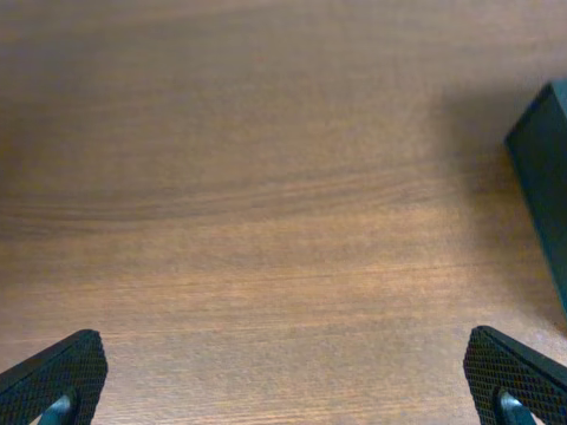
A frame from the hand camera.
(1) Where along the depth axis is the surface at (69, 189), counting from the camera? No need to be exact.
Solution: Roughly 0.40 meters from the viewpoint.
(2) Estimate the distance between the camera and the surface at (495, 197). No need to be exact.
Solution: Somewhere near 0.34 meters.
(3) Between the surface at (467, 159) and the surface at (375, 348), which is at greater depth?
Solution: The surface at (467, 159) sits farther back.
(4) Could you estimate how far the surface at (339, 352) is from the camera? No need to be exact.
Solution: Around 0.31 meters.
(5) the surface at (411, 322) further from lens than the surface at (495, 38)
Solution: Nope
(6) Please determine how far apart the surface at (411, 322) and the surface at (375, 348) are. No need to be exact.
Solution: I get 0.04 meters.
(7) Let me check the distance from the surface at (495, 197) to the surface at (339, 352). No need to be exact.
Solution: About 0.20 meters, straight-line.
